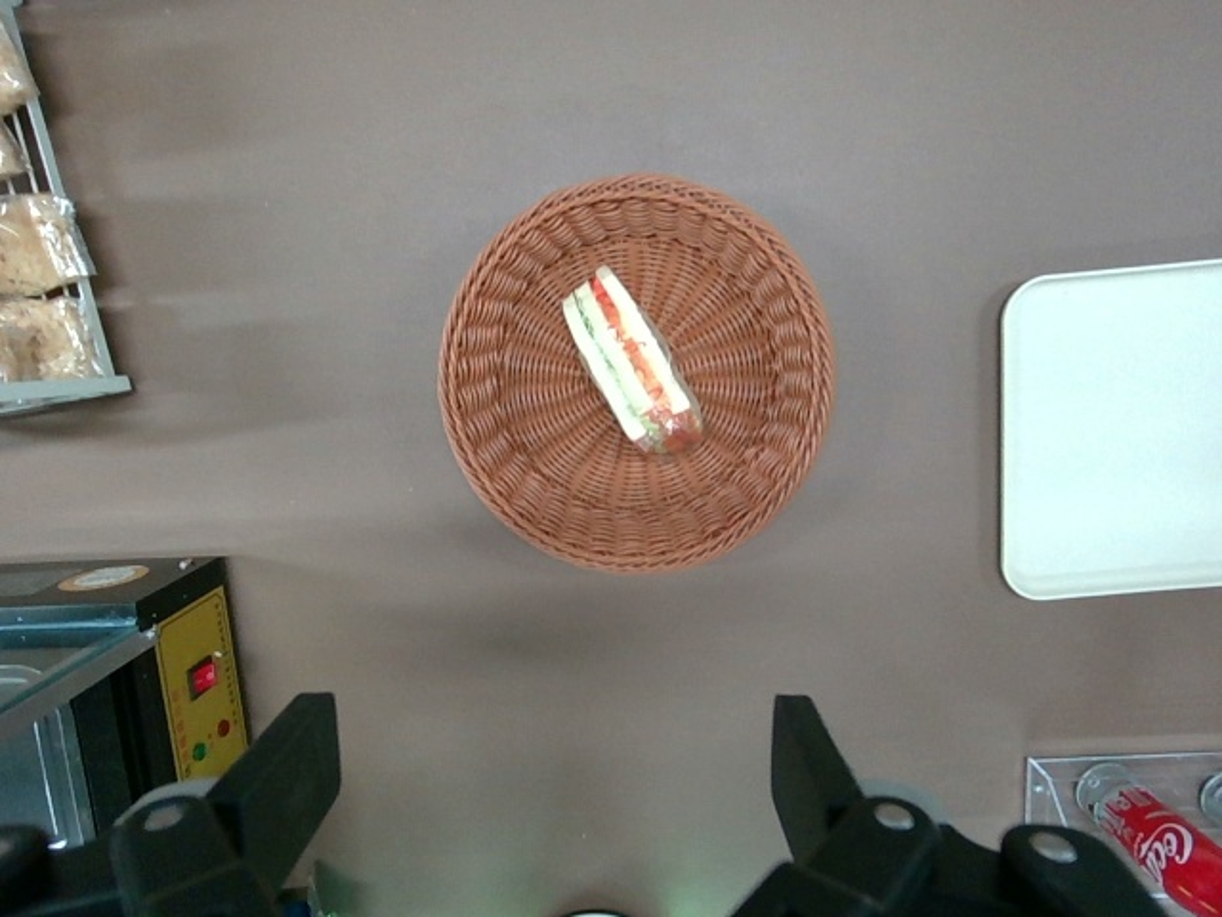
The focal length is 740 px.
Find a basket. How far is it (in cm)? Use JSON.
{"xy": [495, 362], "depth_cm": 58.8}
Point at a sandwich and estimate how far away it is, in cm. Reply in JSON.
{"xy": [632, 362], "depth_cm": 50.2}
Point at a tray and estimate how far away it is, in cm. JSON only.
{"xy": [1117, 428], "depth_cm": 59.9}
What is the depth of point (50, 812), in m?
0.554
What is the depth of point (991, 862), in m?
0.100
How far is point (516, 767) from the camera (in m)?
0.669
